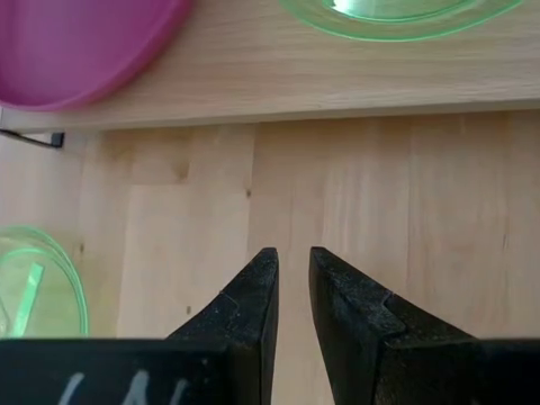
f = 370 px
You're trying to reach the magenta plate at (56,45). Move left or right? Reply in plain English.
Answer: left
What is the projected distance from the fingertips to the magenta plate at (56,45) along the approach direction (mm)? Reply in plain English.
Answer: Approx. 154 mm.
In the camera on the hand, the magenta plate at (56,45) is how much up or down from the gripper center line (mm)? Reply in plain English.
Answer: 73 mm up relative to the gripper axis.
